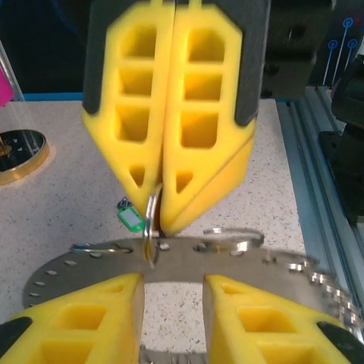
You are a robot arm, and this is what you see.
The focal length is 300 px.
How far into the scene is the keys at pixel (129, 218), counting from the camera? Tell me briefly.
=> I'd say 386mm.
Depth estimate for the surface at (267, 212), please. Tell me briefly.
=> The surface at (267, 212) sits about 379mm away.
Please give distance of the keys at pixel (129, 218) from the surface at (127, 324). Tell me briefly.
=> ~320mm
how far the surface at (299, 198) from the surface at (157, 331)
Tell me briefly.
=> It's about 251mm.
How far is the surface at (280, 148) from me, looking through this camera? Tell me briefly.
=> Approximately 487mm.
In terms of depth, which comes first from the camera: the surface at (215, 72) or the surface at (157, 331)? Tell me briefly.
=> That would be the surface at (215, 72).
